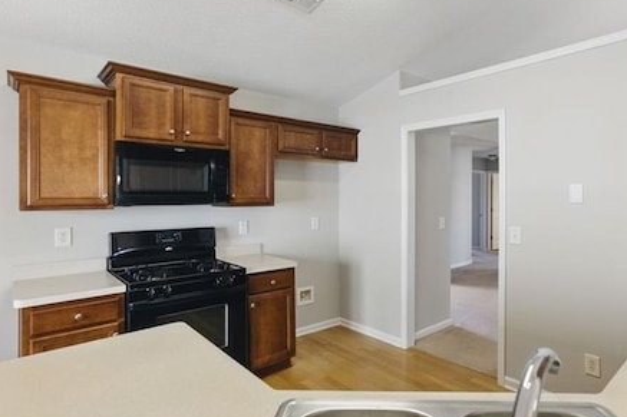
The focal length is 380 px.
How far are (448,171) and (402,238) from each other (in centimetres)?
101

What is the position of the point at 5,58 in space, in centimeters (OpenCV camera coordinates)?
(-190, -95, 263)

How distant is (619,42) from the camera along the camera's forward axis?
2.06 m

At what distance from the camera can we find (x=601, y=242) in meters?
2.19

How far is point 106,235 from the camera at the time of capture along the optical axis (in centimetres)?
298

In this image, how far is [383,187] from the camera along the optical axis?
3.67m

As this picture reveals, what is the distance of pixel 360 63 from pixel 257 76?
0.90 meters

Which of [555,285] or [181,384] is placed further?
[555,285]

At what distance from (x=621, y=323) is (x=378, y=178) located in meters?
2.26

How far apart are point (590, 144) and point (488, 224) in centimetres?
706

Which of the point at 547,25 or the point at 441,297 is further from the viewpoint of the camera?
the point at 441,297

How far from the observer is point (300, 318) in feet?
13.0

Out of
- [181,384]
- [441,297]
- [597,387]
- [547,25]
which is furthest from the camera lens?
[441,297]

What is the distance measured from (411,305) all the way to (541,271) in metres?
1.31

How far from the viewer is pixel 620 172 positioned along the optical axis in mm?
2094

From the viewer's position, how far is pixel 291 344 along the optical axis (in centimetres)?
324

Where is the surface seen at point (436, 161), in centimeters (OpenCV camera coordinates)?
(131, -50, 382)

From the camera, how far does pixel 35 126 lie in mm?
2464

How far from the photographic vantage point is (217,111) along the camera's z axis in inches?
116

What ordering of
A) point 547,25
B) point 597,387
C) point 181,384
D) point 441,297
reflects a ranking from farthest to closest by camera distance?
point 441,297 > point 547,25 > point 597,387 > point 181,384

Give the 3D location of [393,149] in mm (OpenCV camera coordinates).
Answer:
(787, -567, 3546)

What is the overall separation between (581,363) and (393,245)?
1733 millimetres

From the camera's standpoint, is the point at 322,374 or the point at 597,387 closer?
the point at 597,387
